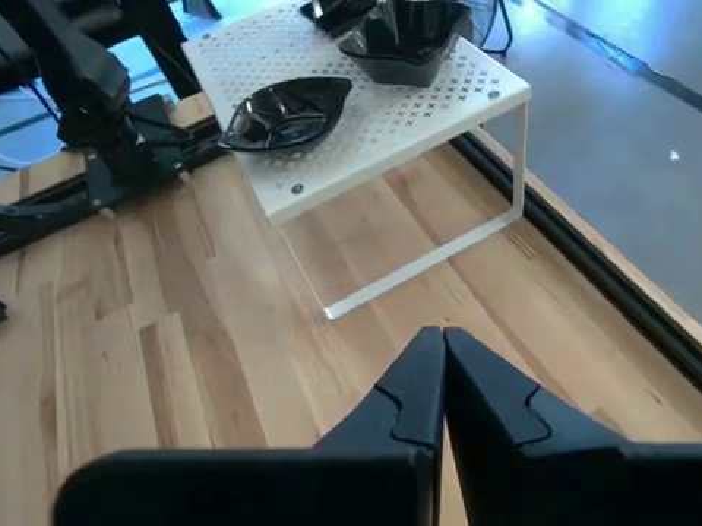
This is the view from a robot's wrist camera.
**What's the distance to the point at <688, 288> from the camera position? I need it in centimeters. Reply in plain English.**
From where the picture was taken, the point at <688, 288> is about 124.8cm away.

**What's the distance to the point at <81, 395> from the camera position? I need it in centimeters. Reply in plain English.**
From where the picture was taken, the point at <81, 395> is about 48.5cm away.

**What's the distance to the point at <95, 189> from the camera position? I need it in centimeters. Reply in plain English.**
From where the picture was taken, the point at <95, 189> is about 64.3cm away.

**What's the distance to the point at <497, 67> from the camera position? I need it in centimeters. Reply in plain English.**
From where the picture was taken, the point at <497, 67> is about 38.6cm away.

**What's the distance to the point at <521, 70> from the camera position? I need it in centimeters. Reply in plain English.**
From where the picture was taken, the point at <521, 70> is about 200.3cm away.

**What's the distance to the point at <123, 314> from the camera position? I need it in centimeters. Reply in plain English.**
From where the picture was taken, the point at <123, 314> is about 53.6cm away.

